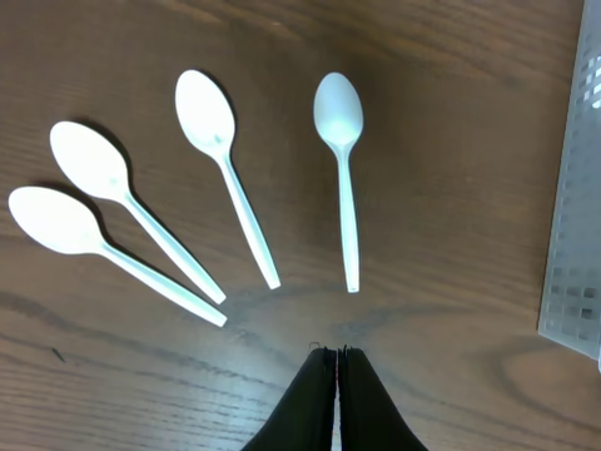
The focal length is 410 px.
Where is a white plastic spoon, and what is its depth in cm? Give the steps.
Pixel: (88, 157)
Opposite edges: (54, 125), (224, 295)
Span in the image = sqrt((224 - 54)^2 + (295 - 125)^2) = 240 px
True span: about 17.2 cm
Depth = focal length * true span / span in the image = 410 * 17.2 / 240 = 29.4 cm
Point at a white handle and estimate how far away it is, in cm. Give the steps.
Pixel: (163, 286)
Opposite edges: (102, 246), (223, 323)
Span in the image = sqrt((223 - 102)^2 + (323 - 246)^2) = 143 px
True span: about 10.2 cm
Depth = focal length * true span / span in the image = 410 * 10.2 / 143 = 29.2 cm
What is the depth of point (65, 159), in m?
0.289
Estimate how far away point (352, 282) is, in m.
0.305
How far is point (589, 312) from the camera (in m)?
0.255
